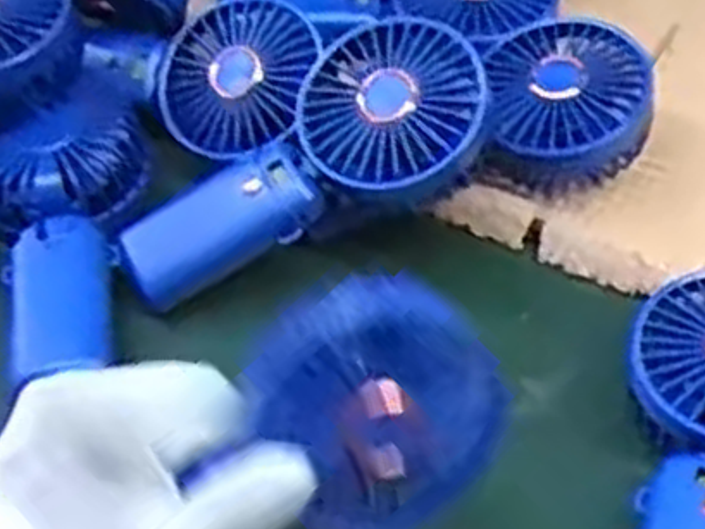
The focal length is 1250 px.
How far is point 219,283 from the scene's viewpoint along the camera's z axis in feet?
1.926

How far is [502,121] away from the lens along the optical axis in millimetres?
584

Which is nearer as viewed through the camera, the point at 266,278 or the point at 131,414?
the point at 131,414

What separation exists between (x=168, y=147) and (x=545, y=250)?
0.663 feet

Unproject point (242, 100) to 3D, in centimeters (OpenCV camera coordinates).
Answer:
(-5.4, -8.0, 62.0)

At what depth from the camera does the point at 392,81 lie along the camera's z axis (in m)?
0.573

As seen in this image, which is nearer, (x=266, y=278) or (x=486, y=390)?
(x=486, y=390)

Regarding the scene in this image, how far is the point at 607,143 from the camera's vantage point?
581mm

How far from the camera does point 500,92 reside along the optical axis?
58.8cm

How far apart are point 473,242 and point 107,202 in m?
0.180

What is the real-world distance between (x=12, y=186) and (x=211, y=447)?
248 millimetres

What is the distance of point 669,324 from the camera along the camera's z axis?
520mm

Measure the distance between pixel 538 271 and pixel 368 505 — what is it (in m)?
0.215

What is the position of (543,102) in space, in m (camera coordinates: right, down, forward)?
(0.091, -0.077, 0.594)

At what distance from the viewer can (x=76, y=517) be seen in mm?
425

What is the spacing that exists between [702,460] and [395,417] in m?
0.139

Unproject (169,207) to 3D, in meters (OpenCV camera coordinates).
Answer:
(-0.085, -0.026, 0.590)

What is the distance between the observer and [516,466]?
0.518 m

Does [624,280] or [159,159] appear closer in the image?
[624,280]

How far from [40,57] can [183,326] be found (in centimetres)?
14.8

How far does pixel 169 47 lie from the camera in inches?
25.42

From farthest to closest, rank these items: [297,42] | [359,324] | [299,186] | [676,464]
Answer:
[297,42]
[299,186]
[676,464]
[359,324]

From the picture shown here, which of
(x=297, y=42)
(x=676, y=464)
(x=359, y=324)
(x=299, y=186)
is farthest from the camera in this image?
(x=297, y=42)
